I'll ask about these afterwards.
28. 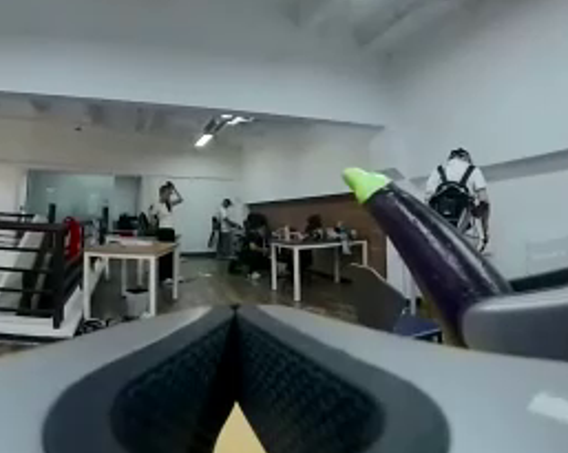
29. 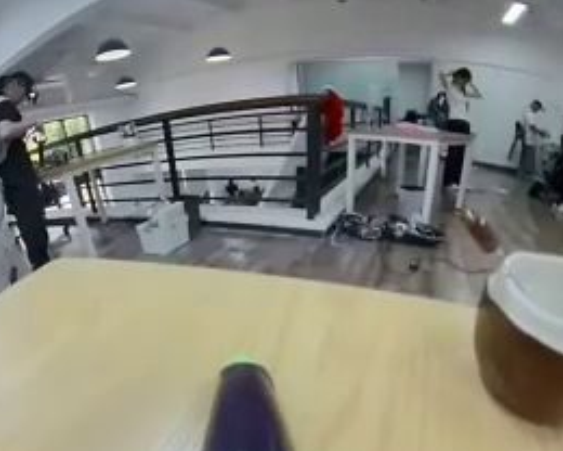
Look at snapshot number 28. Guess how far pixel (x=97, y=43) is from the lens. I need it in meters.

2.68

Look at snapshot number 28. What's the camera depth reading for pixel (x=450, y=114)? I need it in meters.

3.57

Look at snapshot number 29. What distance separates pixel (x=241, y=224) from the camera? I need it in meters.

2.97

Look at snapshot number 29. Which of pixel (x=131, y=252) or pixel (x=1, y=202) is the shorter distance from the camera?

pixel (x=1, y=202)

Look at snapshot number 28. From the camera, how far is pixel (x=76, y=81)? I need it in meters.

2.61

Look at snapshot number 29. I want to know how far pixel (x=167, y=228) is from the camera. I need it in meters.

2.52

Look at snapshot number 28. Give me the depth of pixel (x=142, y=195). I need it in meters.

6.04

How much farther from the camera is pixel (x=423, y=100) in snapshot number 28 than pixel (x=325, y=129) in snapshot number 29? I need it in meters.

0.94

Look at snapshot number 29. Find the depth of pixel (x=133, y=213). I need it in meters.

3.52

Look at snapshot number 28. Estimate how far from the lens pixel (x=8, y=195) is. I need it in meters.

5.12

